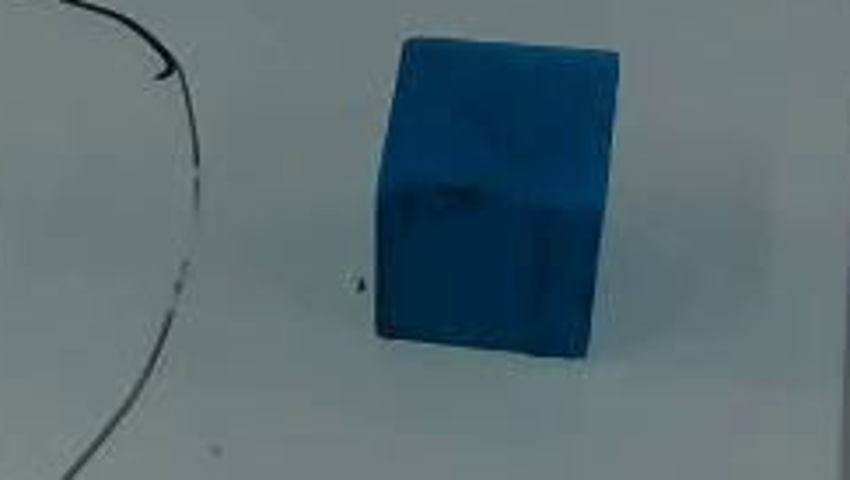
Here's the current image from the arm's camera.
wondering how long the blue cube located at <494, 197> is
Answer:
6.9 centimetres.
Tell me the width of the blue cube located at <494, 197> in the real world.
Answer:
4.7 centimetres.
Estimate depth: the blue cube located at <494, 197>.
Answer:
44.1 centimetres.
